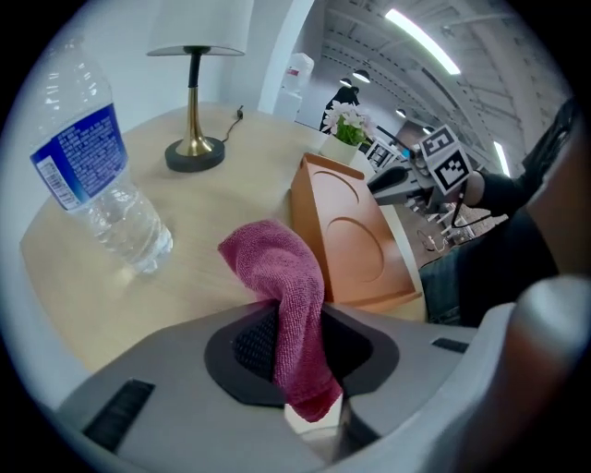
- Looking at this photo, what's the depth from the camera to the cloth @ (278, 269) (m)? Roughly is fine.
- 0.10 m
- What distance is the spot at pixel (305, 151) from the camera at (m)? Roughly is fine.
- 0.43 m
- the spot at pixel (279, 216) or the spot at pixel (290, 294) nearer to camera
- the spot at pixel (290, 294)
